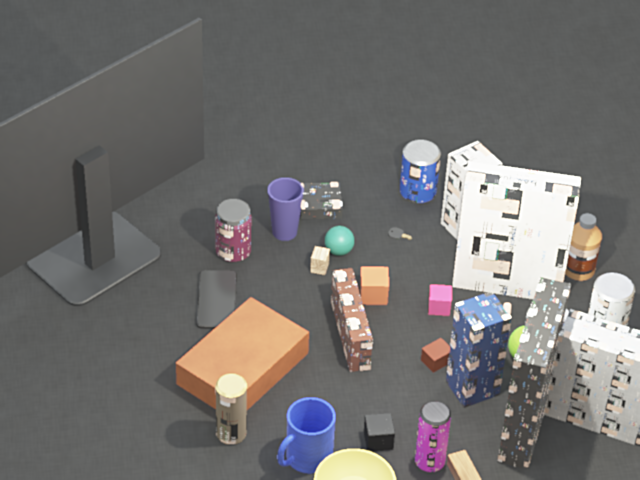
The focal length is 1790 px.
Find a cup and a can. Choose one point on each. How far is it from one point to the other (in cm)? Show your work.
Cup: at (285, 207), depth ≈ 342.6 cm
Can: at (231, 408), depth ≈ 306.3 cm
Gap across the image ≈ 36.1 cm
Depth gap = 342.6 - 306.3 = 36.3 cm
Straight-line distance = √(gap across the image² + depth gap²) = √(36.1² + 36.3²) = 51.2 cm
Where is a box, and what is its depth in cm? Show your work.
Pixel: (514, 229)
Opposite edges: (460, 224), (569, 240)
Span in pixels = √((569 - 460)² + (240 - 224)²) = 110 px
Real span ≈ 20.1 cm
Distance from the camera = focal length · real span / span in pixels = 1790 · 20.1 / 110 = 327.1 cm
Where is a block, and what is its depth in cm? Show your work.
Pixel: (379, 432)
Opposite edges: (377, 414), (380, 450)
Span in pixels = √((380 - 377)² + (450 - 414)²) = 36 px
Real span ≈ 6.3 cm
Distance from the camera = focal length · real span / span in pixels = 1790 · 6.3 / 36 = 313.2 cm
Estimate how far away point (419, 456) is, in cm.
308.7
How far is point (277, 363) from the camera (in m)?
3.204
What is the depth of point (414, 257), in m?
3.480
